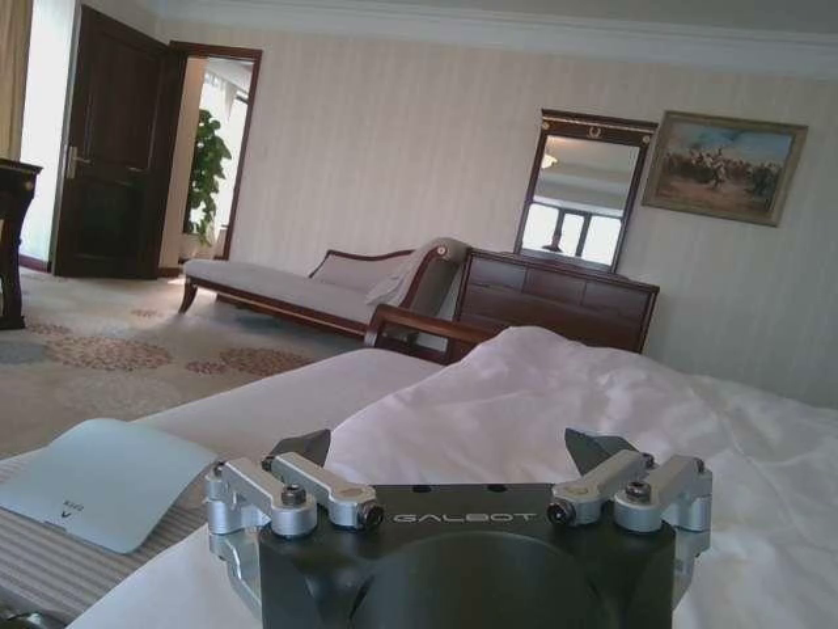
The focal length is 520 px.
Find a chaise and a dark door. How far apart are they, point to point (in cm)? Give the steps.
Chaise: at (313, 282), depth ≈ 353.5 cm
Dark door: at (111, 144), depth ≈ 392.5 cm
Offset across the image ≈ 196.4 cm
Depth offset = 392.5 - 353.5 = 39.0 cm
Distance = sqrt(offset across the image^2 + depth offset^2) = sqrt(196.4^2 + 39.0^2) = 200.2 cm
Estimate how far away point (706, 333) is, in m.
3.28
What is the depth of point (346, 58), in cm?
384.1
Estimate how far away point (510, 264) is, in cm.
316.2
